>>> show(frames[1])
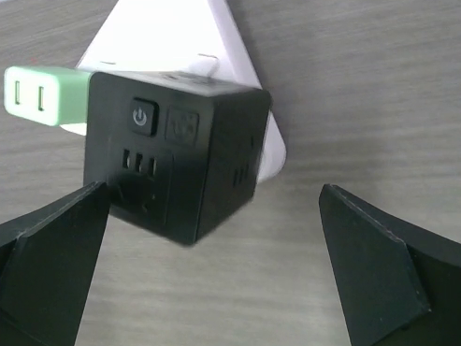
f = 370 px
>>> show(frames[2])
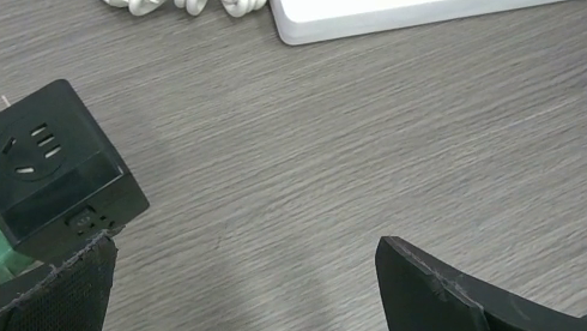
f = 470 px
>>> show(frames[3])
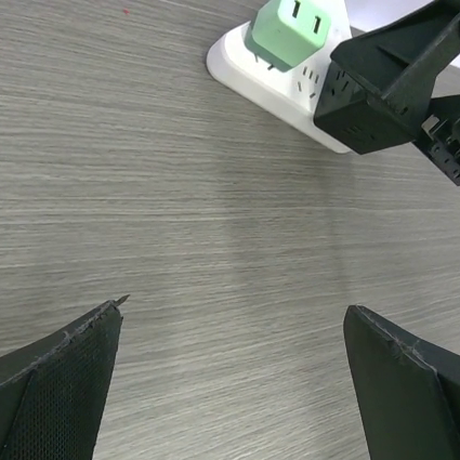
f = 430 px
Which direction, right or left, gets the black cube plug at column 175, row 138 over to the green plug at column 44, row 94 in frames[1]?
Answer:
left
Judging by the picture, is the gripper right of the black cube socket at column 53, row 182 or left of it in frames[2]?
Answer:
right
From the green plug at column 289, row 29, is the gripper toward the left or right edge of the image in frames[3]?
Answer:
left
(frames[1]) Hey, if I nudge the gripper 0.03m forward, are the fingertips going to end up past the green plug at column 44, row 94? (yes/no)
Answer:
no
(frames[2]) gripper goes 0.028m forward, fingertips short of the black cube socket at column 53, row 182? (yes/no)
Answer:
yes
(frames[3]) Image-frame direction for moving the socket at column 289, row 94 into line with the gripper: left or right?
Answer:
left
